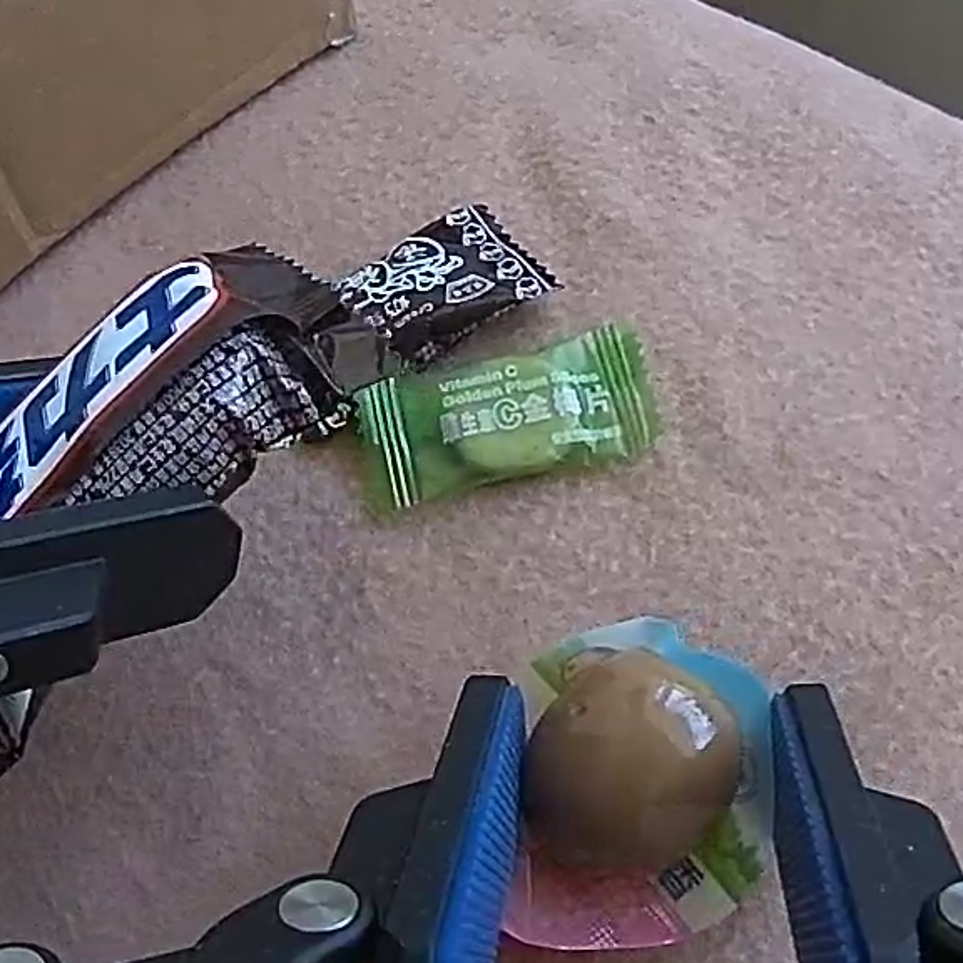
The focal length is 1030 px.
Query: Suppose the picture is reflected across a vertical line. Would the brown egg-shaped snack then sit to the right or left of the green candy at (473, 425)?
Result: left
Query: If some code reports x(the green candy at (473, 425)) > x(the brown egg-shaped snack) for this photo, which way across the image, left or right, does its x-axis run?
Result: left
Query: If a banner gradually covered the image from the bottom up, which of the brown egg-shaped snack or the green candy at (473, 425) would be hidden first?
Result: the brown egg-shaped snack
